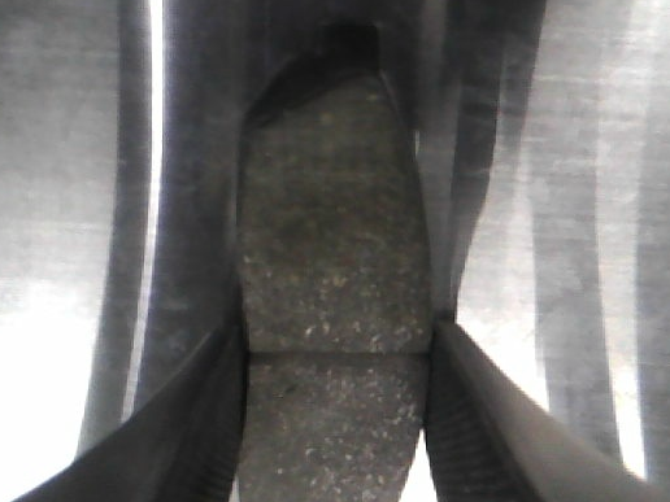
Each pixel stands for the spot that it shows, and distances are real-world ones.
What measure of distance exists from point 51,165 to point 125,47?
0.026 m

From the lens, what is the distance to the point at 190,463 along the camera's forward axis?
0.081 meters

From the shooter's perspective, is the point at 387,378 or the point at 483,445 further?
the point at 387,378

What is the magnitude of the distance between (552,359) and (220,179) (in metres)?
0.075

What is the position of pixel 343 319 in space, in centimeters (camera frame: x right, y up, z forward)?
(0.1, -1.2, 11.2)

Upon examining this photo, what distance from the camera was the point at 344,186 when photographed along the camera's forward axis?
10.3 cm

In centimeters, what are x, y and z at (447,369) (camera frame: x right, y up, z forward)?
(1.9, -2.0, 11.1)

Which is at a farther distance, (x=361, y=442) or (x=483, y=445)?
(x=361, y=442)

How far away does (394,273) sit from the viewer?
10.9 cm

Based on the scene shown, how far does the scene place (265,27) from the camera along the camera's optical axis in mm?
109

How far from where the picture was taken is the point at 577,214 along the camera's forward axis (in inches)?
4.64

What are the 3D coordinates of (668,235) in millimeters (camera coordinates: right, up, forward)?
(62, 3, 121)

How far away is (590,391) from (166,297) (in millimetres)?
88

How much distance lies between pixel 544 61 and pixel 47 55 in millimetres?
85

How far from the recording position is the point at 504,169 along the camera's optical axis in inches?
4.64

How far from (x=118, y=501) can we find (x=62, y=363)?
0.078 m

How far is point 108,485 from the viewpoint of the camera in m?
0.068

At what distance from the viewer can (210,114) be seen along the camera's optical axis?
0.377 ft

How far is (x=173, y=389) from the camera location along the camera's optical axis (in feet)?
0.303

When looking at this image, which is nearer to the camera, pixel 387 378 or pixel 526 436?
pixel 526 436

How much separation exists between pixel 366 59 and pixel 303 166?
24 mm

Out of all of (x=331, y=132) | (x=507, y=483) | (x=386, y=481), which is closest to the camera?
(x=507, y=483)

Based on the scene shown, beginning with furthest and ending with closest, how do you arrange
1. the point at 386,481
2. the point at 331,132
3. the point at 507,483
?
the point at 386,481
the point at 331,132
the point at 507,483
